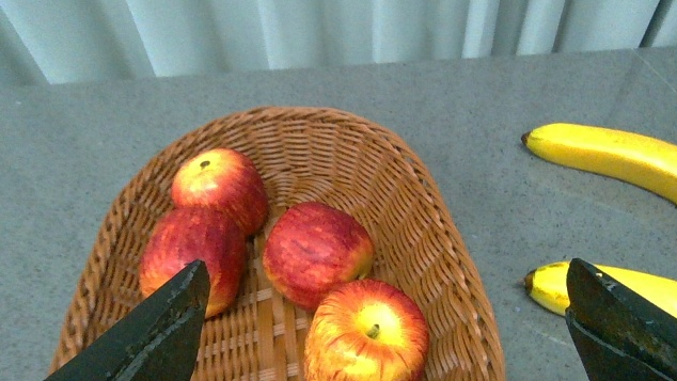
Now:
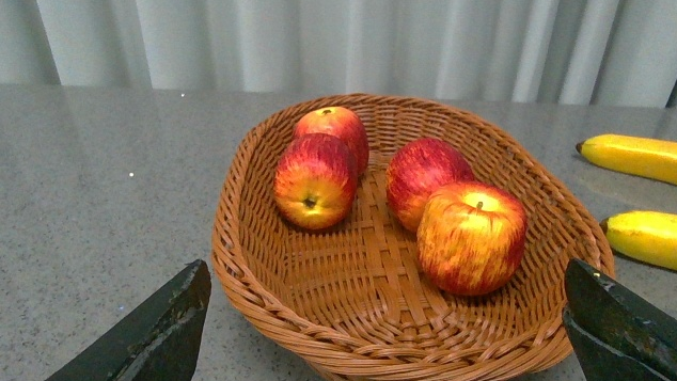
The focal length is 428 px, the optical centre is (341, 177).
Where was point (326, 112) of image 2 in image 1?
[203, 165]
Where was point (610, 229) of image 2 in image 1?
[535, 289]
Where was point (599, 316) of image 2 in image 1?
on the gripper
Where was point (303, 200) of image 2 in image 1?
hidden
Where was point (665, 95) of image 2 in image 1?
[640, 30]
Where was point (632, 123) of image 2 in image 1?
[596, 79]
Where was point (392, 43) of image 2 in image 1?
[317, 1]
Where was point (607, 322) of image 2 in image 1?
on the gripper
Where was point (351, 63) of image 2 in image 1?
[270, 34]
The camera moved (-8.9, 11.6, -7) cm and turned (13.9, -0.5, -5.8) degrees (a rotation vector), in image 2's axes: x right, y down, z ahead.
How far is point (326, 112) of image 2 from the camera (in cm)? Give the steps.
Match in image 1: (203, 165)
Lens distortion: small
Without the rotation = (203, 165) rotated by (-13.9, 0.5, 5.8) degrees = (201, 256)
Shift in y = 256 - 112 = 144 px
Pixels from centre = 256 - 177 = 79 px
Depth = (focal length · move down - pixels from centre · move ahead) / shift = (428 · 11.6 - 79 · (-7)) / 144 = (4964.8 - (-553)) / 144 = 5517.8 / 144 = 38.3 cm
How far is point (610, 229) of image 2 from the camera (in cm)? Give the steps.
Match in image 1: (535, 289)
Lens distortion: small
Without the rotation = (535, 289) rotated by (-13.9, 0.5, 5.8) degrees = (541, 433)
Shift in y = 433 - 229 = 204 px
Pixels from centre = 433 - 177 = 256 px
Depth = (focal length · move down - pixels from centre · move ahead) / shift = (428 · 11.6 - 256 · (-7)) / 204 = (4964.8 - (-1792)) / 204 = 6756.8 / 204 = 33.1 cm
